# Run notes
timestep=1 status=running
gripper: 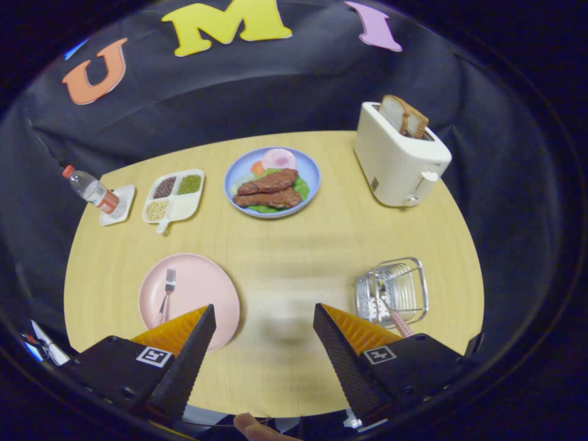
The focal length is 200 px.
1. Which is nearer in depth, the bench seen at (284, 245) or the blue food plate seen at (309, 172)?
The bench.
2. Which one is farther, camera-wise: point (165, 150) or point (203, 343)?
Point (165, 150).
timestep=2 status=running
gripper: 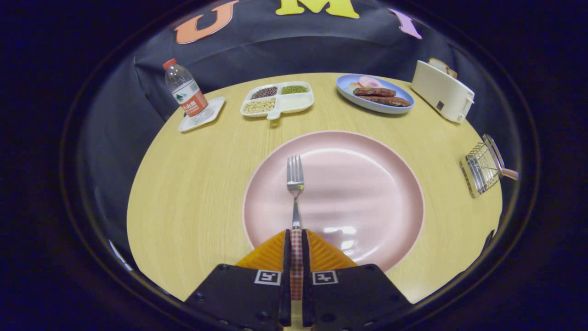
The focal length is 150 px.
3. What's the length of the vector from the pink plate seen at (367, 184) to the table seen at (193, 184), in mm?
~259 mm.
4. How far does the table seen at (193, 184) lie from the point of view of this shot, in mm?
~196 mm.
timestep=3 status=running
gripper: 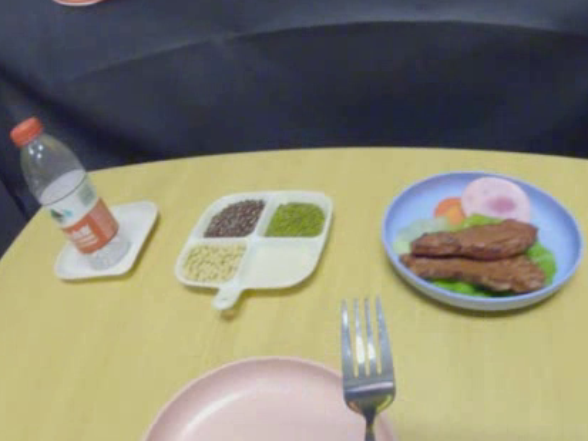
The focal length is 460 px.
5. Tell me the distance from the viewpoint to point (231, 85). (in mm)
~707 mm.
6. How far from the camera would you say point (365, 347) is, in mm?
~182 mm.
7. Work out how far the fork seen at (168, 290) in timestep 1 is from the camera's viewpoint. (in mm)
~285 mm.
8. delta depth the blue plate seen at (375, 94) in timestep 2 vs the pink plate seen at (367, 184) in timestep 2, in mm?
~80 mm.
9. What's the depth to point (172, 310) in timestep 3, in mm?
~453 mm.
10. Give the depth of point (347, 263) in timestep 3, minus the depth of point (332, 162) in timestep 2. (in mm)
269 mm.
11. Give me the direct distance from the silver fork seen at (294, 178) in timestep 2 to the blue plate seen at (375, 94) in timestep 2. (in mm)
~266 mm.
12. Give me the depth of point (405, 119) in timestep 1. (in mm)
~265 mm.
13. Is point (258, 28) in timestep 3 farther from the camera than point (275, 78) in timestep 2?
Yes.
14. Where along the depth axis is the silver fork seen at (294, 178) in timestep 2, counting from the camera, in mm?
~181 mm.
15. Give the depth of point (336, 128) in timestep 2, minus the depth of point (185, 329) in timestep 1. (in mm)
149 mm.
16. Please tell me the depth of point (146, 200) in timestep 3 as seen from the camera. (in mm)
~659 mm.
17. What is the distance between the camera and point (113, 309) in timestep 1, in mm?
~246 mm.
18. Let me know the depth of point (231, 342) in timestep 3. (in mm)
~402 mm.
